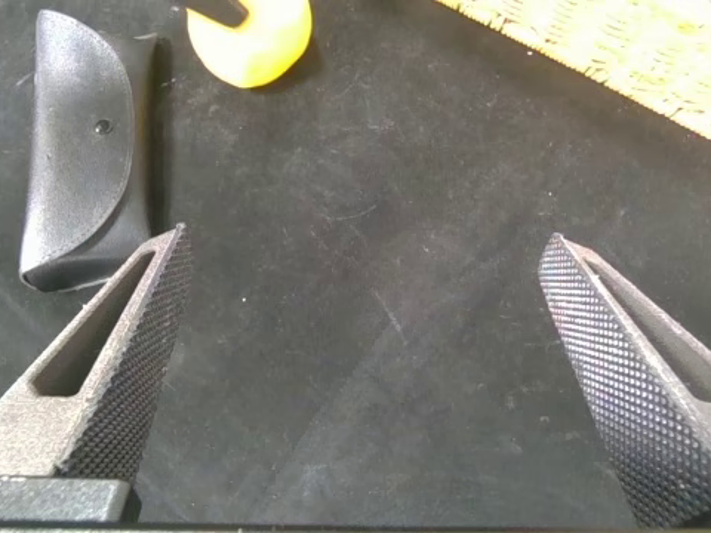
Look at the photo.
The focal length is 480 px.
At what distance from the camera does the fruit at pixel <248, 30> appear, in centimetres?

27 centimetres, roughly.

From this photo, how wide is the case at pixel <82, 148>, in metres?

About 0.06 metres.

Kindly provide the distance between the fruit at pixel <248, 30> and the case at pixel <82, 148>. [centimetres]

About 12 centimetres.

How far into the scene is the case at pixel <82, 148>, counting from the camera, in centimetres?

The depth is 28 centimetres.

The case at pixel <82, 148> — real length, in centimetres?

Maybe 16 centimetres.

